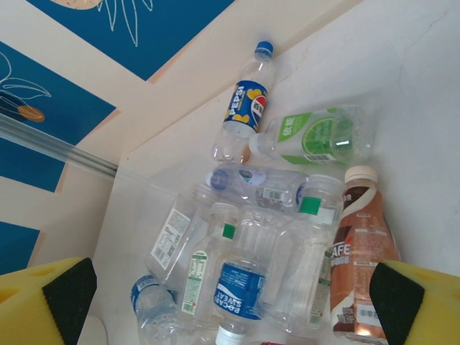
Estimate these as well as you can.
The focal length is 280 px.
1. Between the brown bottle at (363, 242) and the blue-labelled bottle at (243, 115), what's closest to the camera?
The brown bottle
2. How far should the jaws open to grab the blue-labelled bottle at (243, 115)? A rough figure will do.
2 in
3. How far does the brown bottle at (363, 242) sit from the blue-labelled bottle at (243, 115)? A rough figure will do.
10 in
